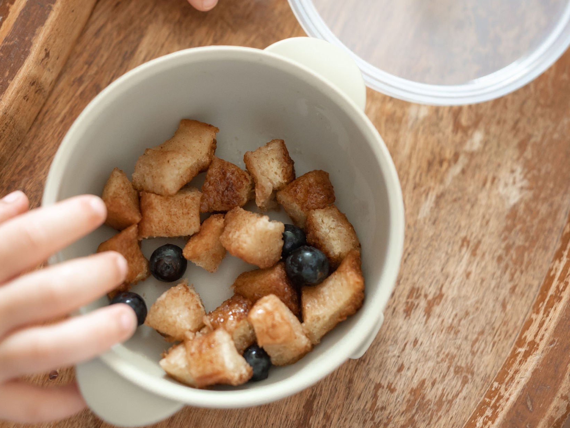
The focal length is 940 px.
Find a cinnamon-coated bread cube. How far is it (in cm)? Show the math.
Pixel: (333, 297)
Opposite edges: (307, 334), (360, 255)
Apparent size = sqrt((360 - 307)**2 + (334 - 255)**2) = 95 px
Physical size ~ 3.1 cm
Depth = focal length * physical size / apparent size = 940 * 3.1 / 95 = 30.7 cm
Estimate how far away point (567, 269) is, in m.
0.351
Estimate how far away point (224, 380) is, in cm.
29.0
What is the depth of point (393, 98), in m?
0.369
